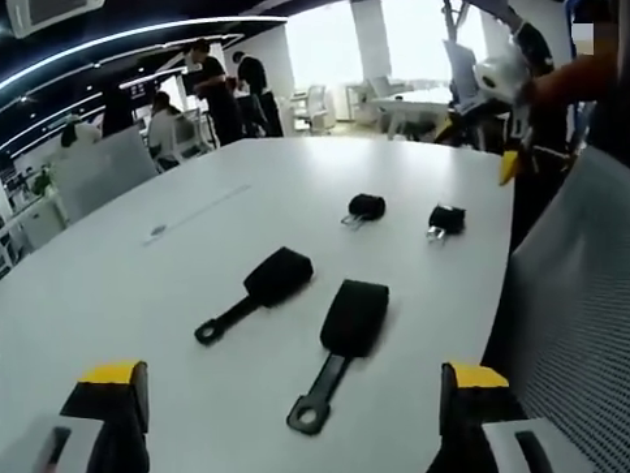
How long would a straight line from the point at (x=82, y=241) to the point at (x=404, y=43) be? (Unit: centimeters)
~437.7 centimeters
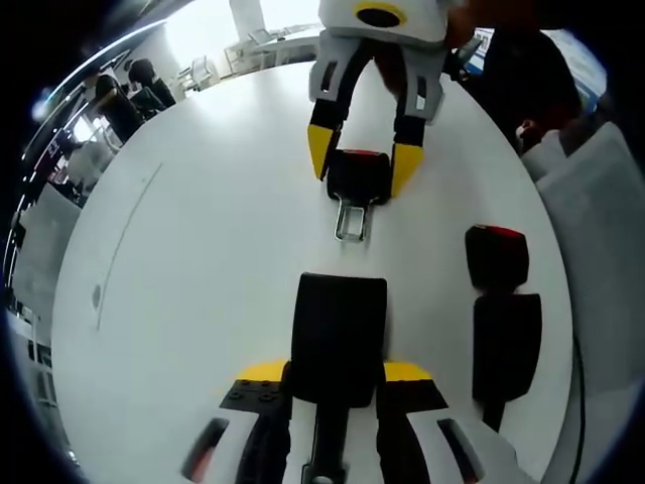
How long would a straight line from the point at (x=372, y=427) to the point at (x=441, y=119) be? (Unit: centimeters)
~34.9 centimeters
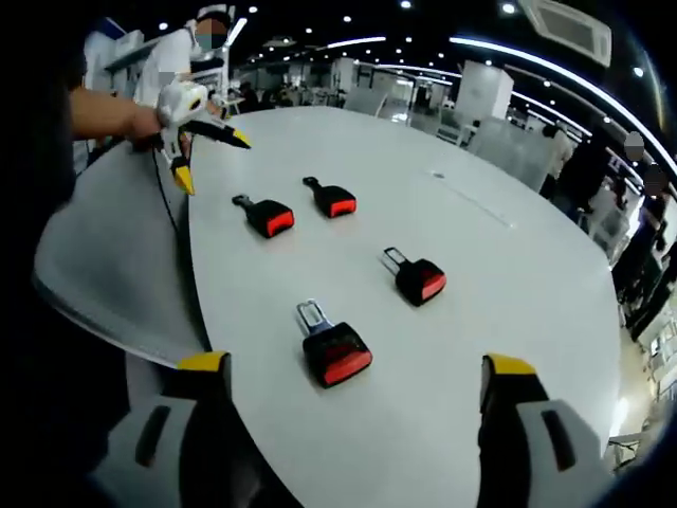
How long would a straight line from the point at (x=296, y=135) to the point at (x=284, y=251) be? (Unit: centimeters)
~65.7 centimeters
